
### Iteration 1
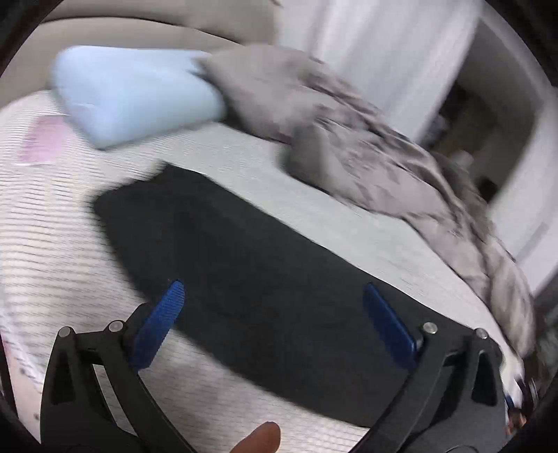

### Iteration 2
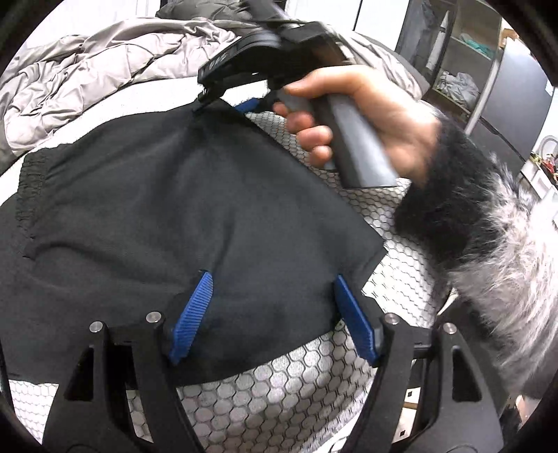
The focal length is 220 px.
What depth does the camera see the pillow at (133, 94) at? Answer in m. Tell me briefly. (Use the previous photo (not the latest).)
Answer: Around 0.304 m.
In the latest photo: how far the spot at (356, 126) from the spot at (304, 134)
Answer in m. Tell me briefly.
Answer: Around 0.037 m, point to point.
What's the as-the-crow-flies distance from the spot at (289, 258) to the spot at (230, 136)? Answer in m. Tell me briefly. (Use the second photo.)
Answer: About 0.130 m.
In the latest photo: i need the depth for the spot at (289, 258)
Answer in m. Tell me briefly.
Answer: 0.140 m.
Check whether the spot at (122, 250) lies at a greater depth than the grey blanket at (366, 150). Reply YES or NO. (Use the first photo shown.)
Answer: NO
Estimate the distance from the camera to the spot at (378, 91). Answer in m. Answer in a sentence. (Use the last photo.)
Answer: I'd estimate 0.109 m.
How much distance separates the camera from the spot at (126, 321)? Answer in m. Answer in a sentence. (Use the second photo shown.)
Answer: That's 0.093 m.
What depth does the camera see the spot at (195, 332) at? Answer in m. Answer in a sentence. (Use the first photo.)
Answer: The depth is 0.172 m.
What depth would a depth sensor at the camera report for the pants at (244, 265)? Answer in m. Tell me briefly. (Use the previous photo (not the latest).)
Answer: 0.254 m, roughly.
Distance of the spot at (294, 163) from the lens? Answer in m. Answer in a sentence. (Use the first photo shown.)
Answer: I'd say 0.515 m.
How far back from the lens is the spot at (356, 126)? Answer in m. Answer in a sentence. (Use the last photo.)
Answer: It's about 0.125 m away.
